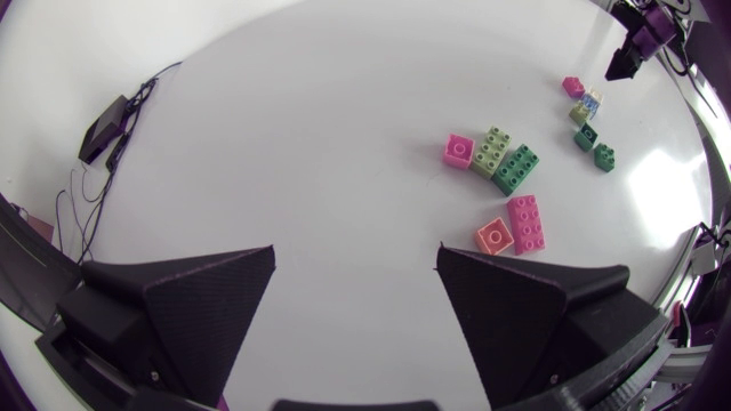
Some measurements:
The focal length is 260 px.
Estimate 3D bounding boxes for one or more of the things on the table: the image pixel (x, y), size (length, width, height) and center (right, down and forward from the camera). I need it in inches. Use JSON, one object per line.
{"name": "pink toy brick", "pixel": [527, 228], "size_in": [2.4, 1.4, 0.8], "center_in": [7.0, 1.0, 9.8]}
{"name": "dark green toy brick", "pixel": [515, 168], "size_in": [2.7, 1.3, 0.9], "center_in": [7.0, -1.5, 10.7]}
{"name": "dark green toy brick", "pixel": [487, 159], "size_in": [2.5, 1.3, 0.9], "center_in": [5.9, -2.3, 11.1]}
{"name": "pink toy brick", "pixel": [458, 150], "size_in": [1.4, 1.3, 0.9], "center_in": [4.3, -2.3, 11.3]}

